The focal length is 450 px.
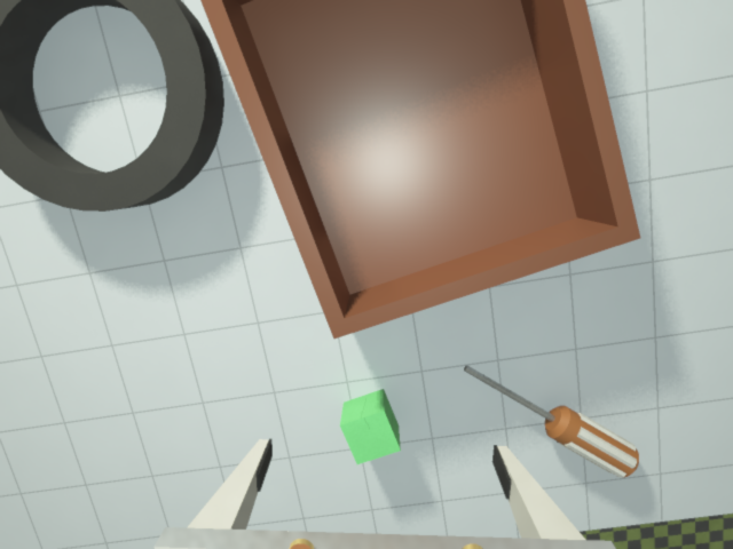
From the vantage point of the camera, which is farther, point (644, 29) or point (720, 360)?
point (720, 360)

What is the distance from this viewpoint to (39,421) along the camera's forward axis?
25.8cm

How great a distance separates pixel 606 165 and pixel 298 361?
0.173 meters

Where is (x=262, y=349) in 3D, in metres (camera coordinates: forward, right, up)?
(0.244, -0.056, -0.041)

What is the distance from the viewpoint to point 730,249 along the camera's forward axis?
8.86 inches

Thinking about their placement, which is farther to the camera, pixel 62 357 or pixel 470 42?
pixel 62 357

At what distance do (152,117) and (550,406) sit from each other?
25.4cm

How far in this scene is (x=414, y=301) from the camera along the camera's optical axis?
0.192 metres

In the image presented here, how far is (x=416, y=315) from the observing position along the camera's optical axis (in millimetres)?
237

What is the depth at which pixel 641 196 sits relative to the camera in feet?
0.724

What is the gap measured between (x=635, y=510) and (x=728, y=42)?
247 millimetres

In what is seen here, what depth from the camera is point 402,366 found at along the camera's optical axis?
244mm

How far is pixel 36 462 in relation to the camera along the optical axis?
264 mm

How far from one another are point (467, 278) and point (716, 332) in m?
0.149

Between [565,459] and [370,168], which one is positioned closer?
[370,168]

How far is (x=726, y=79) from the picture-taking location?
208 mm

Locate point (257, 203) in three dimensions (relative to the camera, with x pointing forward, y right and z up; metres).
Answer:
(0.227, -0.055, 0.036)

